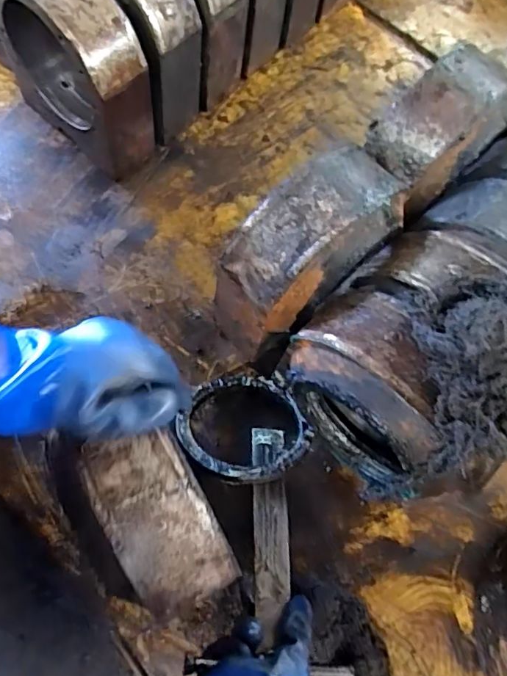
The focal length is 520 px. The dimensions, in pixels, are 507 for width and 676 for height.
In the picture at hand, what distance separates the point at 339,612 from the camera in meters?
0.594

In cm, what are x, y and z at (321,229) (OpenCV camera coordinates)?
(6.6, -10.8, 51.6)

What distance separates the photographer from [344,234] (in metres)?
0.512

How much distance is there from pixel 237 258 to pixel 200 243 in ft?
0.781

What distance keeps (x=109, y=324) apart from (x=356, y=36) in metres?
0.810

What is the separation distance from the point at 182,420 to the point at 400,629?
34.9 centimetres

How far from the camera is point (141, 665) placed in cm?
57.4

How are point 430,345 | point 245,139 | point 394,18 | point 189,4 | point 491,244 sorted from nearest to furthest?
1. point 430,345
2. point 491,244
3. point 189,4
4. point 245,139
5. point 394,18

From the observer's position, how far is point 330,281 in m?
0.537

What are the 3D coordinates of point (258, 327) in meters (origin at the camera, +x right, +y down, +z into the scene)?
(0.005, -0.012, 0.596)

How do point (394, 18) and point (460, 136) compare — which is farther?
point (394, 18)

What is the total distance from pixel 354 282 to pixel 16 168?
0.558 m

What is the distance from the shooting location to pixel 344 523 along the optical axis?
25.51 inches

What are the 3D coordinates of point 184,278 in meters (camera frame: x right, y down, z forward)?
(-0.101, -0.086, 0.741)

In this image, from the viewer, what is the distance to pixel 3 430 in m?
0.372

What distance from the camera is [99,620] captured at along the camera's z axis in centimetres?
58.1

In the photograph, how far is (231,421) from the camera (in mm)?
679

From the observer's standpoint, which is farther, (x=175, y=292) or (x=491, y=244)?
(x=175, y=292)

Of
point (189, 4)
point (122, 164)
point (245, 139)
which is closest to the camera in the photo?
point (189, 4)

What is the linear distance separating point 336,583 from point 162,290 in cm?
43.7

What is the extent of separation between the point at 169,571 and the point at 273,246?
31.2 centimetres

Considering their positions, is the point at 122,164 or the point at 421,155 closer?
the point at 421,155

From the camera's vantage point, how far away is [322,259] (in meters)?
0.515
